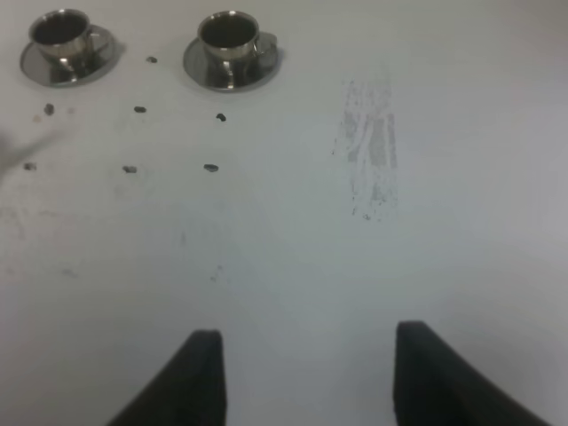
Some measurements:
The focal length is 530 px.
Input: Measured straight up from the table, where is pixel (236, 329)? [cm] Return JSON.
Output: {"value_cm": 0.0}
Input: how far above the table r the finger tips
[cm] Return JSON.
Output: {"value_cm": 23.4}
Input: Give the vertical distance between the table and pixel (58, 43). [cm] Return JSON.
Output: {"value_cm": 3.0}
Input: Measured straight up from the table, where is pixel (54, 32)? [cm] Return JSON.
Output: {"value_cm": 3.5}
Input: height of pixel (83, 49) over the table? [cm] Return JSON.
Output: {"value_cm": 2.6}
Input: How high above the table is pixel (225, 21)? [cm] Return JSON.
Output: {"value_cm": 3.8}
